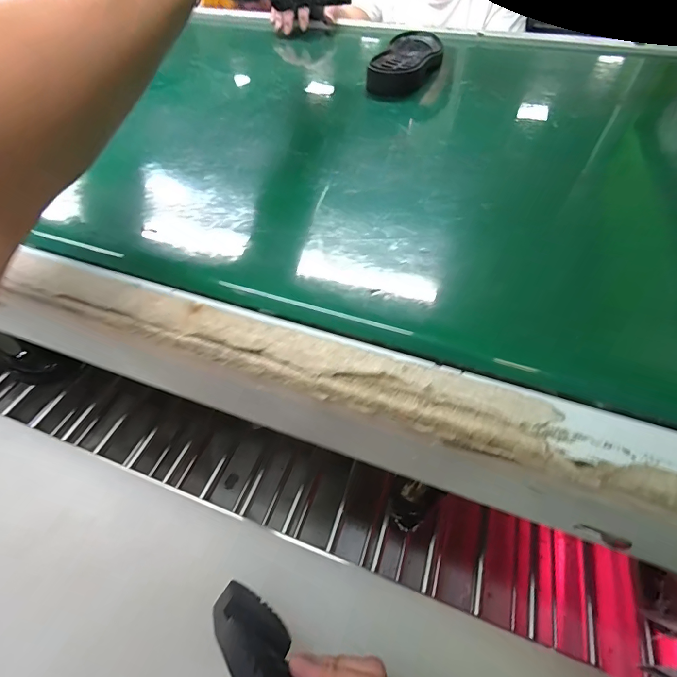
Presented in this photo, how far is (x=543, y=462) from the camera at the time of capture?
17.2 centimetres

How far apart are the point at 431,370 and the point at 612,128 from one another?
2.840ft

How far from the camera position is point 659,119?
2.101ft

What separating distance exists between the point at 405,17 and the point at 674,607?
129.5cm

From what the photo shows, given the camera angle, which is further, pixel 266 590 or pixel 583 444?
pixel 266 590

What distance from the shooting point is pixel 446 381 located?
0.655 ft

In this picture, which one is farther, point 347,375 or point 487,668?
point 487,668

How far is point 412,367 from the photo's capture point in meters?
0.21

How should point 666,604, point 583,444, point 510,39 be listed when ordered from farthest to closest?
1. point 510,39
2. point 666,604
3. point 583,444

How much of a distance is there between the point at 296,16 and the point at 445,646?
960mm

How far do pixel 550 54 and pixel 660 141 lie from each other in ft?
0.81

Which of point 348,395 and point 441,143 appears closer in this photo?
point 348,395

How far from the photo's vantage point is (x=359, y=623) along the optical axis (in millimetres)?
445

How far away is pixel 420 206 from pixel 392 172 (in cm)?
6.3

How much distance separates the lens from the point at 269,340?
218 mm

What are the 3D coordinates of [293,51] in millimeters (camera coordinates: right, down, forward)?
(-84, -538, 677)

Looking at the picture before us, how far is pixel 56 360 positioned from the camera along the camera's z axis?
62.1 cm

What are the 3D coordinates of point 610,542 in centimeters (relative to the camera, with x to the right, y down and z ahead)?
(15.4, 11.6, 20.5)

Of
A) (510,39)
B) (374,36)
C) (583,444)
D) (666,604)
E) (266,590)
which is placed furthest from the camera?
(374,36)

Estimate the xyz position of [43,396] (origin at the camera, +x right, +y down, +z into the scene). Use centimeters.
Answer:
(-51.0, 10.0, 62.5)

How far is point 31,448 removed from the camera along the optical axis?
534mm

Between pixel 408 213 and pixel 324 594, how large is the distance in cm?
47.4

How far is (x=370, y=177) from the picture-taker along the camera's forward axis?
0.36m
